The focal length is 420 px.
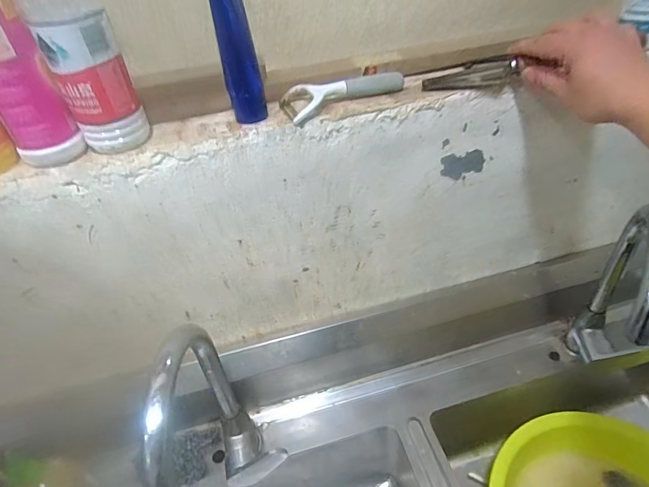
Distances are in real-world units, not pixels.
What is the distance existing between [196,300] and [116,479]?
0.290 metres

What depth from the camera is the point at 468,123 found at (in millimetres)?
507

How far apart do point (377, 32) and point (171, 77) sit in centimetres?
24.0

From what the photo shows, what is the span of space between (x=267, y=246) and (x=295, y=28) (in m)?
0.258

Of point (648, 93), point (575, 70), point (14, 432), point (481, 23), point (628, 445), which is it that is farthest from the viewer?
point (628, 445)

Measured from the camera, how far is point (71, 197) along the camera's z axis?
1.421ft

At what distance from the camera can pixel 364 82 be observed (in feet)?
1.564

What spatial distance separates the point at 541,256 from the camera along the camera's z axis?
687 mm

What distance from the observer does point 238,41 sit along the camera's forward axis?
1.330 feet

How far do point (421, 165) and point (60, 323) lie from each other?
1.623 ft

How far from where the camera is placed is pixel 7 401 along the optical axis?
21.83 inches

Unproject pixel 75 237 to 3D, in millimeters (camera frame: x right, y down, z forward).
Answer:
(-273, -7, 457)

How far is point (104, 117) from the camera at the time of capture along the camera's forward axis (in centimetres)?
40.3

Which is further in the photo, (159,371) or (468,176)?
(159,371)

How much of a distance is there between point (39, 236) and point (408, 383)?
0.600 meters

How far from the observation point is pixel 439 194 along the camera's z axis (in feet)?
1.824

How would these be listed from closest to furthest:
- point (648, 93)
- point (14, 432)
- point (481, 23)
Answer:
point (648, 93)
point (481, 23)
point (14, 432)

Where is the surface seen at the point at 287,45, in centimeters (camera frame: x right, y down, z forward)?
(-4.3, -22.5, 47.5)

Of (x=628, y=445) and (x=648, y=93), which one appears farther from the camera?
(x=628, y=445)

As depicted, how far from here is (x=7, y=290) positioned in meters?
0.475

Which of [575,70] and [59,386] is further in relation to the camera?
[59,386]

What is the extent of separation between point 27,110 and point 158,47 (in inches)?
5.57

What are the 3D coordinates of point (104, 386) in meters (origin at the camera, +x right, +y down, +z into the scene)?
(-0.310, 0.202, 0.591)
